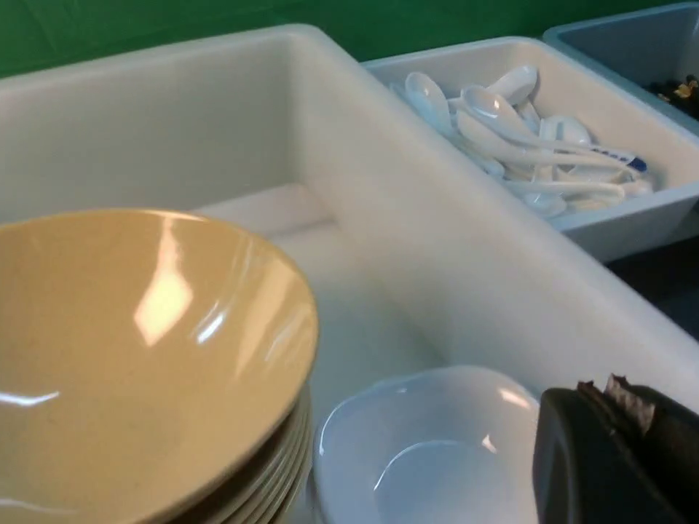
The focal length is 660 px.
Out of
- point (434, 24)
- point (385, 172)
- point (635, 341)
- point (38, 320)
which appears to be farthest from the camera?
point (434, 24)

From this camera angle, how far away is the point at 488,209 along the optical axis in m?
0.390

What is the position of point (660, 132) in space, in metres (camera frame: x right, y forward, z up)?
(0.265, 0.567, 0.111)

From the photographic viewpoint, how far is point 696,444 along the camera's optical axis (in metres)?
0.090

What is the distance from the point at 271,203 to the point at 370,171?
0.162 metres

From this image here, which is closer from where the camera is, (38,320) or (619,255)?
(38,320)

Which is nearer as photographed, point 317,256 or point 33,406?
point 33,406

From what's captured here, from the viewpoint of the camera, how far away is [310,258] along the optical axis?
574 millimetres

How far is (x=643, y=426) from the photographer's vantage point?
0.099 m

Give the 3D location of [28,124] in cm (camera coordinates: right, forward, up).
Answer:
(-25.6, 52.8, 11.0)

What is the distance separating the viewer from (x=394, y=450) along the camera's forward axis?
1.164 ft

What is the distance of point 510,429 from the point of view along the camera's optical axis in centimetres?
35.2

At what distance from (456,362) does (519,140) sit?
23.4 cm

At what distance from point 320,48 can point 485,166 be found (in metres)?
0.175

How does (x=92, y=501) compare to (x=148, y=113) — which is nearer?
(x=92, y=501)

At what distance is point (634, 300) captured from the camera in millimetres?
324

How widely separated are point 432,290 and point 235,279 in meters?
0.156

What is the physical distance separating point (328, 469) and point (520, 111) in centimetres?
47.4

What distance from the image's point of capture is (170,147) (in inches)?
23.02

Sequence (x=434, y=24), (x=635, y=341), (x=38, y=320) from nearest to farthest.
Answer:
(x=635, y=341)
(x=38, y=320)
(x=434, y=24)

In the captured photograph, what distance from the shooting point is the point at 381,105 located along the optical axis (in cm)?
47.7

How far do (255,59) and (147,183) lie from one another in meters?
0.147

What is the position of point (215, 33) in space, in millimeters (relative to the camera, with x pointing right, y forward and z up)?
(-119, 590, 204)
